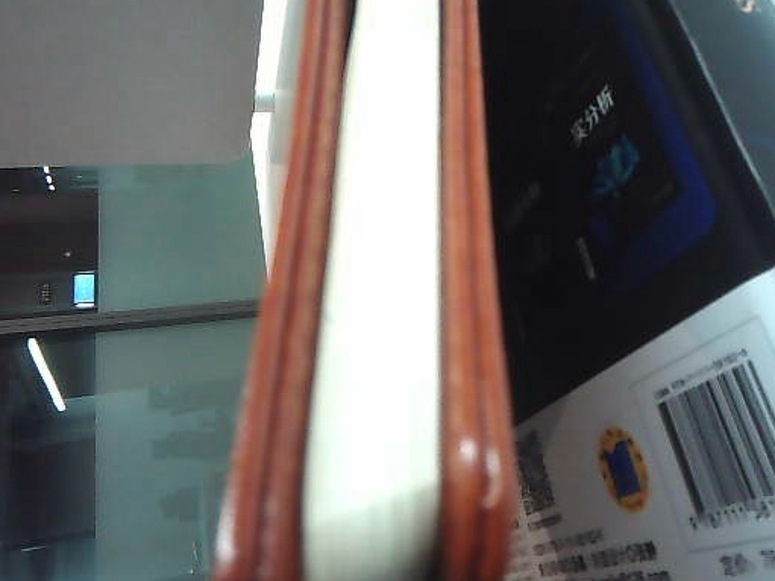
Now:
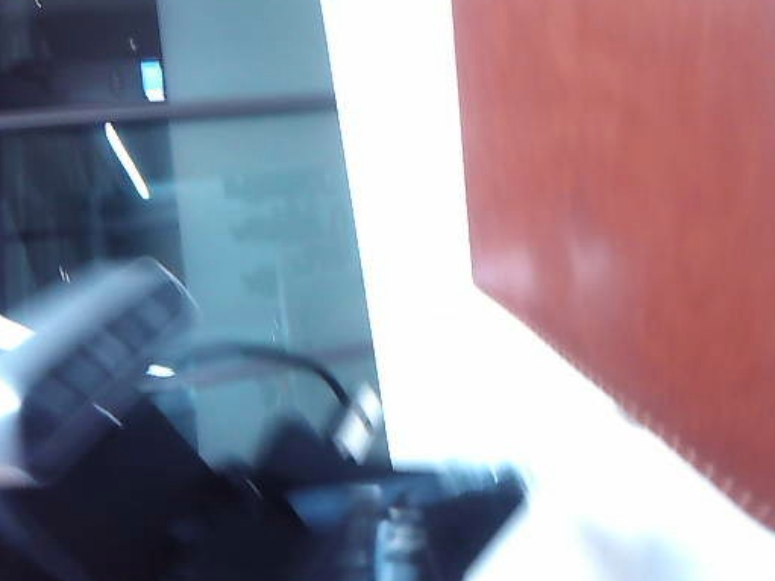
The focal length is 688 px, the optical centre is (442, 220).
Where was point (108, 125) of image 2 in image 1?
[31, 339]
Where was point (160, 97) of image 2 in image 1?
[89, 308]
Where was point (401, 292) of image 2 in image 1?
hidden
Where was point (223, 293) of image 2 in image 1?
[138, 521]
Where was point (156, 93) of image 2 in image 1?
[87, 304]
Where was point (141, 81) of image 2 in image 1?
[73, 292]
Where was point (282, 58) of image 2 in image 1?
[221, 265]
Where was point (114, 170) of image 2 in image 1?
[31, 385]
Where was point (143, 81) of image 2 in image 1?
[74, 292]
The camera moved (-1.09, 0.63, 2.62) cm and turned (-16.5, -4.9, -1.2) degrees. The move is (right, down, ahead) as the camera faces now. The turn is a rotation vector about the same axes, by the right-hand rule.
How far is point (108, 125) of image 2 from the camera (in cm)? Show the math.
Same point in image 1: (31, 339)
Lens distortion: small
Corrected for the turn = (31, 339) rotated by (16.5, 4.9, 1.2) degrees = (109, 131)
Parallax in y = 131 - 125 = 6 px, too small to triangulate
Depth ≈ 293.2 cm
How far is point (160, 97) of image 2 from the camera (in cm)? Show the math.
Same point in image 1: (89, 308)
Lens distortion: small
Corrected for the turn = (89, 308) rotated by (16.5, 4.9, 1.2) degrees = (159, 102)
Parallax in y = 102 - 97 = 5 px, too small to triangulate
Depth ≈ 301.4 cm
